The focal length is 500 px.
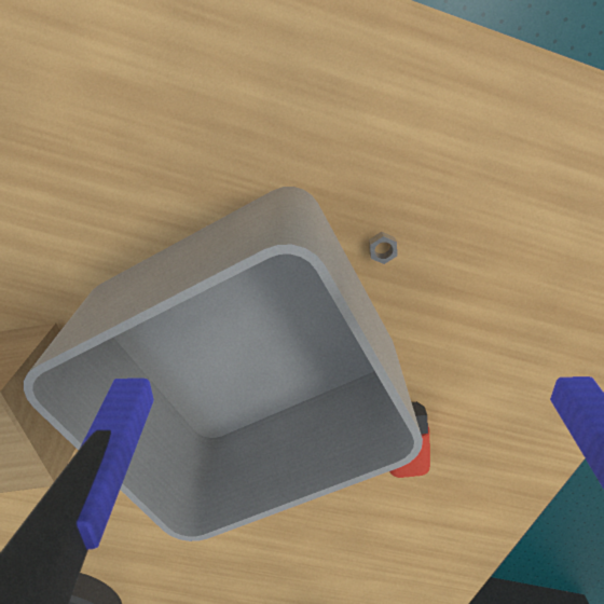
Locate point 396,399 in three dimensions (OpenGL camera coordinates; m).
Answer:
(0.039, -0.040, -0.204)

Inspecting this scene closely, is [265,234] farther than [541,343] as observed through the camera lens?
No

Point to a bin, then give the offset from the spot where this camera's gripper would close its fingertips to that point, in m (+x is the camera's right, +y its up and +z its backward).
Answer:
(237,370), offset (-0.048, -0.018, -0.160)

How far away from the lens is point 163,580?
0.380m

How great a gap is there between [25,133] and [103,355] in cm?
11.0

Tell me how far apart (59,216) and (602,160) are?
10.05 inches

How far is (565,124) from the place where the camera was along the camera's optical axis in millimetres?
219

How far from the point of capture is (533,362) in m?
0.283

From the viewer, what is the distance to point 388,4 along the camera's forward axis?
0.197 m

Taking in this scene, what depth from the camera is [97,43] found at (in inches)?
7.98

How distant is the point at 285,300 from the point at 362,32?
0.127 metres

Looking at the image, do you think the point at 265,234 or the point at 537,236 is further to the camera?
the point at 537,236

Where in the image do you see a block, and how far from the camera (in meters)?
(19, 423), 0.225 meters

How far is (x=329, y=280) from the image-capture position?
6.98 inches

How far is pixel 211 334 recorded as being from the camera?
0.268 m

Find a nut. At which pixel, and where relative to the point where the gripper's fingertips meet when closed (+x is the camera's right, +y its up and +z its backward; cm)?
[386, 255], offset (3.0, 4.4, -12.6)

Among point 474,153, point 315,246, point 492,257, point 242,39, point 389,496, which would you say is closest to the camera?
point 315,246

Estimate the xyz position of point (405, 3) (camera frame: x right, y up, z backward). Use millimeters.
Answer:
(41, 118, -197)

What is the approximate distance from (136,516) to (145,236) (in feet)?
0.688

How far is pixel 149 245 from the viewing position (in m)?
0.246
